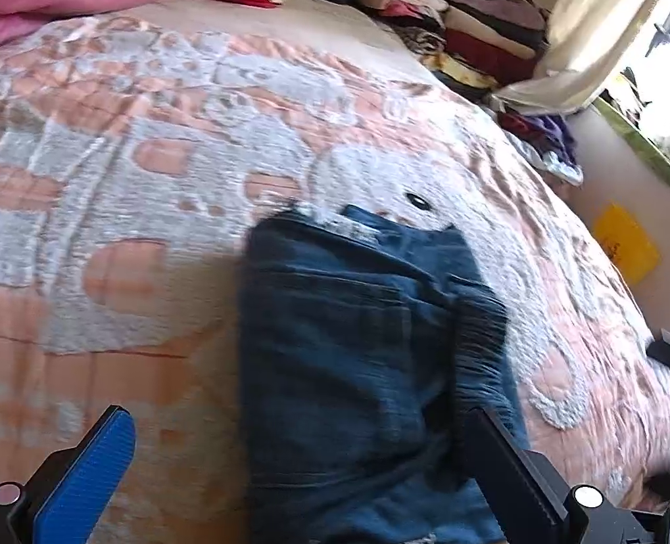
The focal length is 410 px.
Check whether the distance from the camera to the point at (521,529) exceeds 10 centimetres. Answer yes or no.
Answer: no
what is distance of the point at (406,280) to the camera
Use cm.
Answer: 21.5 centimetres
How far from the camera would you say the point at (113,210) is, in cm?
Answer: 23.6 centimetres
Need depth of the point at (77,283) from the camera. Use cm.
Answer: 19.1 centimetres
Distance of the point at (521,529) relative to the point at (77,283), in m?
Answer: 0.226 metres
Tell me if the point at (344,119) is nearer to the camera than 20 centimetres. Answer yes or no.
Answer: no
